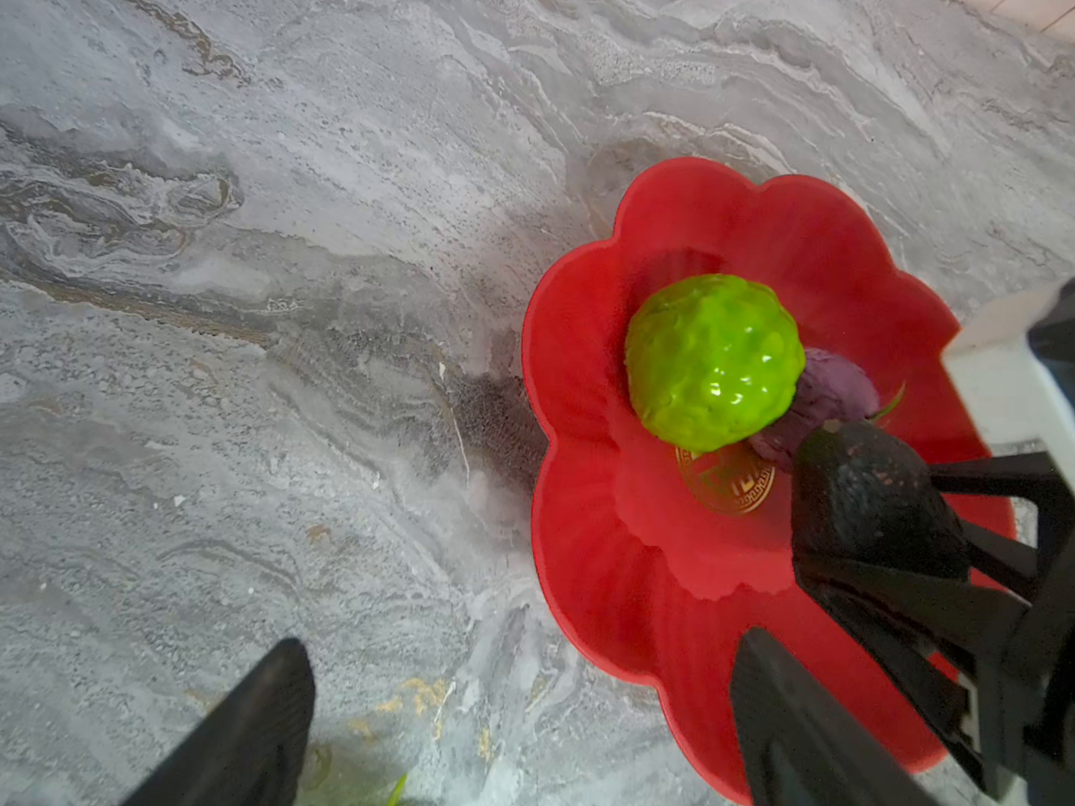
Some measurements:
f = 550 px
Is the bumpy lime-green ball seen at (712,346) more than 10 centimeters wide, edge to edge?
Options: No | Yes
No
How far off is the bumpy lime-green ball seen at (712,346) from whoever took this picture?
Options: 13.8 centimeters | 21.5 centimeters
21.5 centimeters
